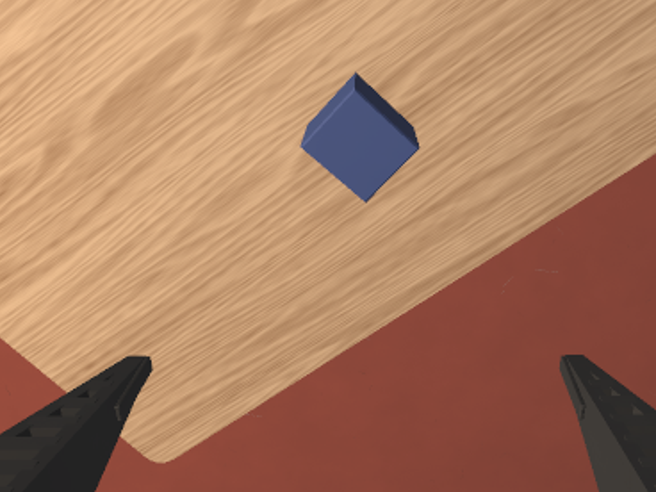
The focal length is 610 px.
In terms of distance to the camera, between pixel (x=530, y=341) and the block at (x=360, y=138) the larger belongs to pixel (x=530, y=341).
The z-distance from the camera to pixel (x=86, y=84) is 436mm.
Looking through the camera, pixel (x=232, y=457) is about 575mm away.
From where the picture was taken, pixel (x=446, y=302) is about 495mm away.
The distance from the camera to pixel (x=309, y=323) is 509mm.
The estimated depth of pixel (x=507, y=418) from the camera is 544mm.
